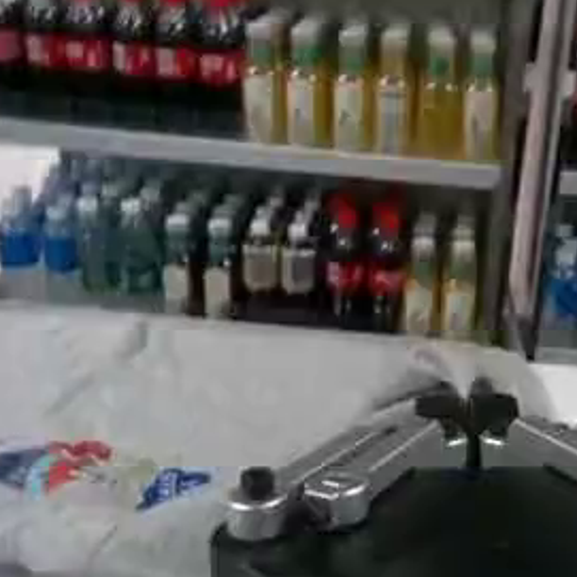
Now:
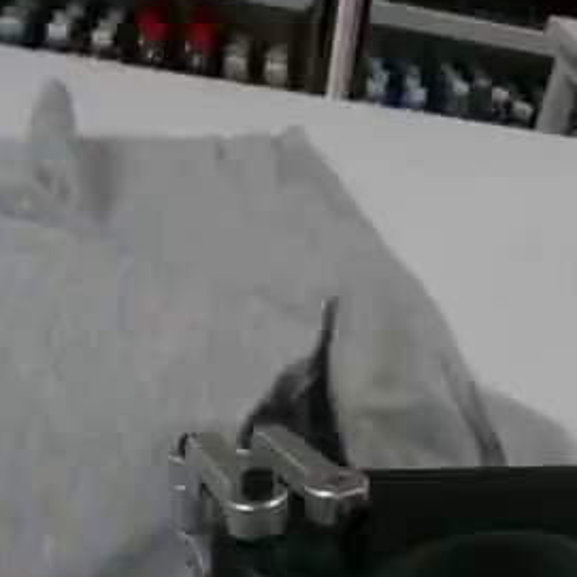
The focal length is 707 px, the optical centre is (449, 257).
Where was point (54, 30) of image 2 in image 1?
[256, 227]
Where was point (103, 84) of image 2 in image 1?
[289, 380]
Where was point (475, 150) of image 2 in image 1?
out of view
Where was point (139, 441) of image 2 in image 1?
out of view
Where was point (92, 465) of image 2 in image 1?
out of view
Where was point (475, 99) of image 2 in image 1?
out of view
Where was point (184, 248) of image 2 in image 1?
out of view
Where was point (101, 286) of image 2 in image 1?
out of view
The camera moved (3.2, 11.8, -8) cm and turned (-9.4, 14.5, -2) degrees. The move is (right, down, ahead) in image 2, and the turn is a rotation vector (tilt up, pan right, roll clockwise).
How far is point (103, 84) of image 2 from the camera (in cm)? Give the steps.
In image 1: (289, 380)
Lens distortion: small
Without the rotation = (289, 380) rotated by (9.4, -14.5, 2) degrees = (86, 259)
Shift in y = 259 − 84 = 175 px
Pixels from centre = 259 − 257 = 2 px
Depth = (focal length × move down − pixels from centre × move ahead) / shift = (707 × 11.8 − 2 × (-8)) / 175 = (8342.6 − (-16)) / 175 = 8358.6 / 175 = 47.8 cm
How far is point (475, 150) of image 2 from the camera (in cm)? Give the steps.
In image 1: out of view, so can't triangulate
Depth ≈ 53.2 cm
